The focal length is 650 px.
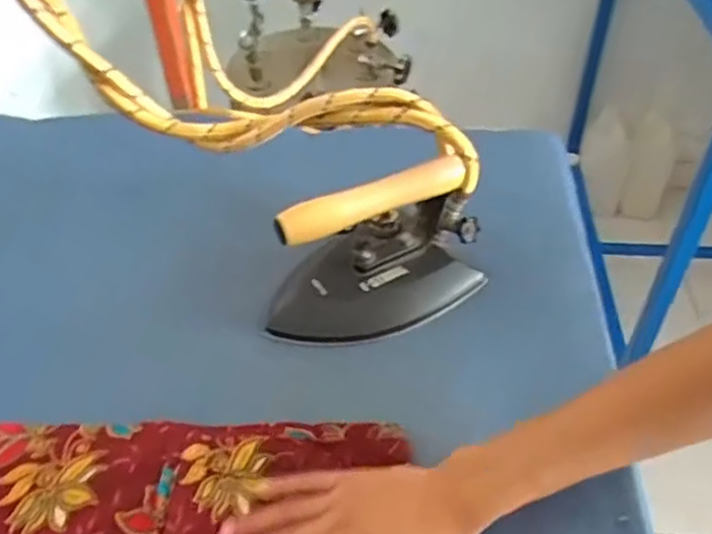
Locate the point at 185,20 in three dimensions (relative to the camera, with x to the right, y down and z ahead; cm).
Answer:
(-20.8, -30.0, 79.0)

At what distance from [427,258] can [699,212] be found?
84.4 cm

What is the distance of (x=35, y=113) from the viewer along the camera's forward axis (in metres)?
1.405

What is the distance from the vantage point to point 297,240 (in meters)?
0.514

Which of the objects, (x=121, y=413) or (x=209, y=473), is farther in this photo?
(x=121, y=413)

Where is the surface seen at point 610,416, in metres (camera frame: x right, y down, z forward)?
(0.159, 0.094, 0.405)

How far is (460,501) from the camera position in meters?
0.413

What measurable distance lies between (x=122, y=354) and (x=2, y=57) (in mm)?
956

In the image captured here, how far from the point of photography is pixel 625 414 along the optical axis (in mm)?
404

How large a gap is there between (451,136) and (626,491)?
1.043 feet

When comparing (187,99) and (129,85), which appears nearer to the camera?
(129,85)

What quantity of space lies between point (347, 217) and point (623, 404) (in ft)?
0.817

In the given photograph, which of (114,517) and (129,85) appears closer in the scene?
(114,517)

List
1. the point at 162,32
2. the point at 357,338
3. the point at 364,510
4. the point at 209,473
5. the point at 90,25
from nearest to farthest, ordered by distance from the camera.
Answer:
1. the point at 364,510
2. the point at 209,473
3. the point at 357,338
4. the point at 162,32
5. the point at 90,25

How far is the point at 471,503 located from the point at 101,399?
0.361 m

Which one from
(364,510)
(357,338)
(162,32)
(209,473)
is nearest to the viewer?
(364,510)

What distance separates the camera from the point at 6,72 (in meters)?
1.303

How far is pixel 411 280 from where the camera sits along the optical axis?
0.589m

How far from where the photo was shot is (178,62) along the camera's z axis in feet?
2.688

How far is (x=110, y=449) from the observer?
49.0 centimetres

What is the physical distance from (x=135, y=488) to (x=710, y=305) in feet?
5.368

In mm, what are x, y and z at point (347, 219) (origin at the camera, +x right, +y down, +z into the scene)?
(-7, -39, 531)

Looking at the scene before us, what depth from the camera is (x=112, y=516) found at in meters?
0.456
